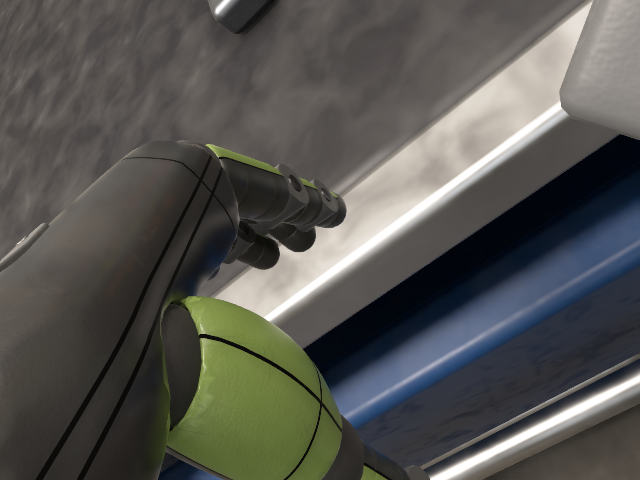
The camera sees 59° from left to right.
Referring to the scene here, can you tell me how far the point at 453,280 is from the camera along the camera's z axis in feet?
2.277

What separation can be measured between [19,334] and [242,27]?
39.9cm

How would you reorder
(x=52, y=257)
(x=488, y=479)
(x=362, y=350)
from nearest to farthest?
(x=52, y=257) → (x=362, y=350) → (x=488, y=479)

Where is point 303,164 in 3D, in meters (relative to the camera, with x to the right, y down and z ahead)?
(-0.010, -0.047, 0.354)

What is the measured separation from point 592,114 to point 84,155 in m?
0.549

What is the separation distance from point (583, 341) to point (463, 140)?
0.244 m

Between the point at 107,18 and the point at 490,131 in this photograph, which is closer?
the point at 490,131

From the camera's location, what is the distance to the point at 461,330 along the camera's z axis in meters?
0.407

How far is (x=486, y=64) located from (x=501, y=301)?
17.2 centimetres

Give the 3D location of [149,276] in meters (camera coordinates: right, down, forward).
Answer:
(-0.029, 0.006, 0.097)

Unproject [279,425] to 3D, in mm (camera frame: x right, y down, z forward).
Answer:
(-7, 34, 103)

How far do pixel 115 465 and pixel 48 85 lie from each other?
683mm

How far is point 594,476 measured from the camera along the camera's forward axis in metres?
0.963

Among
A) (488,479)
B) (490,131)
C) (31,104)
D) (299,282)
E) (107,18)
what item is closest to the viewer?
(490,131)

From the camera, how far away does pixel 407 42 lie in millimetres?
332

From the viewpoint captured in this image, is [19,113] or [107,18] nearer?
[107,18]

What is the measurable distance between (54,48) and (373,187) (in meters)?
0.546

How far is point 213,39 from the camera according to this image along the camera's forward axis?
46.6 centimetres

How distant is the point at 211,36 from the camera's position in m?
0.470

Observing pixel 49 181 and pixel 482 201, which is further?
pixel 49 181

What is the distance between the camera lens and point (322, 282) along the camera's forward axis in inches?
12.47

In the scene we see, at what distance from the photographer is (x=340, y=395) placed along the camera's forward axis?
45.2cm

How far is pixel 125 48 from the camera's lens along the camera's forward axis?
0.563 m
